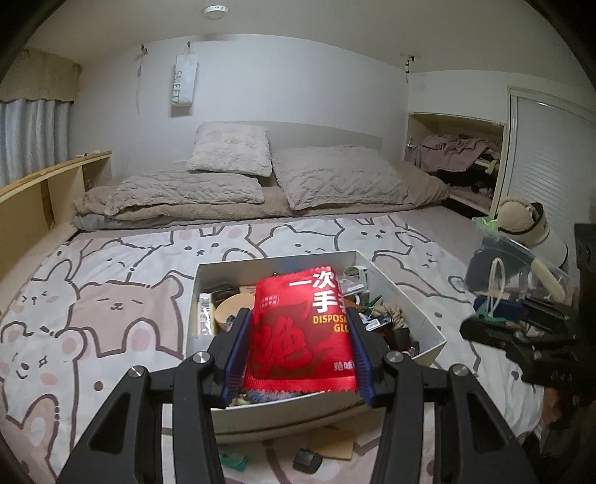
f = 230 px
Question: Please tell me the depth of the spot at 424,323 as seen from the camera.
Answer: 275 millimetres

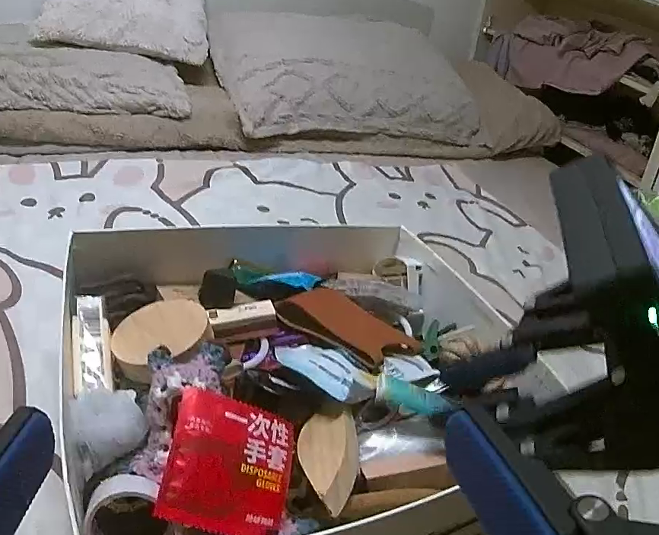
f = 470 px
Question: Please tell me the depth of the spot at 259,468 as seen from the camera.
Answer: 204 millimetres

